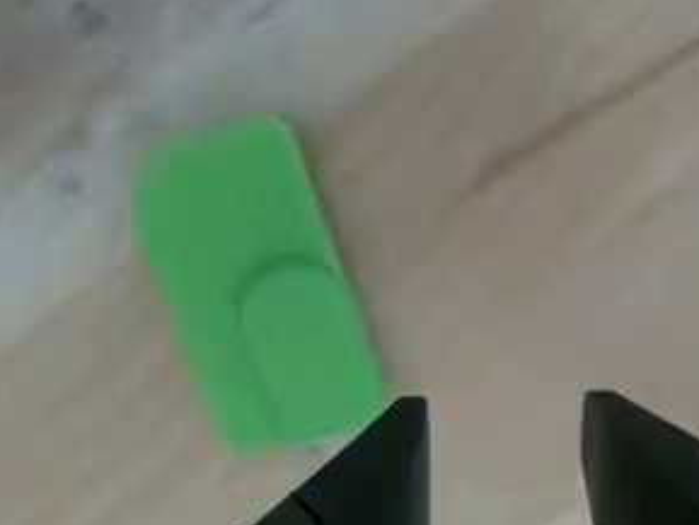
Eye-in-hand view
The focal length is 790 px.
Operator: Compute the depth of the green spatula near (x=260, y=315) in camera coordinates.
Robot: 14.0 cm.
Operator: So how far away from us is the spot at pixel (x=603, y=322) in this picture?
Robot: 14.5 cm.
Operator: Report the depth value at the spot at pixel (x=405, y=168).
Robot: 13.7 cm.
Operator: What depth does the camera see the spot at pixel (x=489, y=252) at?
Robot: 14.1 cm.
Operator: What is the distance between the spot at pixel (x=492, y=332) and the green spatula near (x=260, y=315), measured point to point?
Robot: 4.3 cm.
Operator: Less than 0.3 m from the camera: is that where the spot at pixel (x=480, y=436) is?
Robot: Yes.
